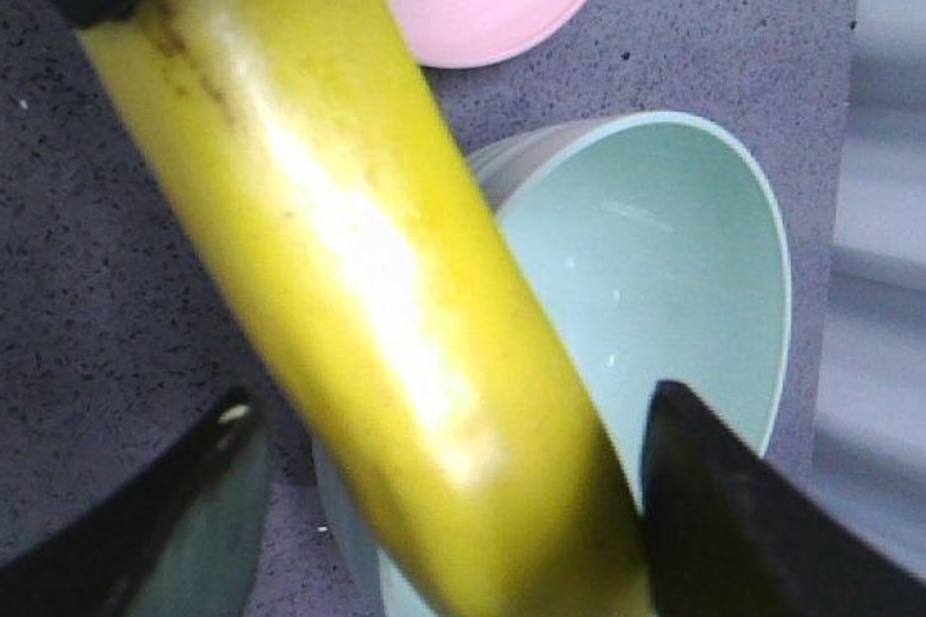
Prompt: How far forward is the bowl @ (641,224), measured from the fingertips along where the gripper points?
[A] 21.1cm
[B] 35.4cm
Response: [A]

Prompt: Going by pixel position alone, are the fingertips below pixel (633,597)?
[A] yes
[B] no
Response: [B]

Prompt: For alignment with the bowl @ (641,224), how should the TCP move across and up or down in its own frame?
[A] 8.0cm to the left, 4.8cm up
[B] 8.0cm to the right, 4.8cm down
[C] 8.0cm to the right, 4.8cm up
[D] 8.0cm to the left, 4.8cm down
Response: [B]

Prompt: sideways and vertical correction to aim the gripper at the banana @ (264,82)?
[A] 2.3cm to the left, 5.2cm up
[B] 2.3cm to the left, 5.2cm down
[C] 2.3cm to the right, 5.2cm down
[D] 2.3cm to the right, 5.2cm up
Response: [A]

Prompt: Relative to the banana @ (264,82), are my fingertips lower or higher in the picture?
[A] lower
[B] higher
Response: [A]

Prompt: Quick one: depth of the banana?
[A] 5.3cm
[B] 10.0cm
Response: [B]

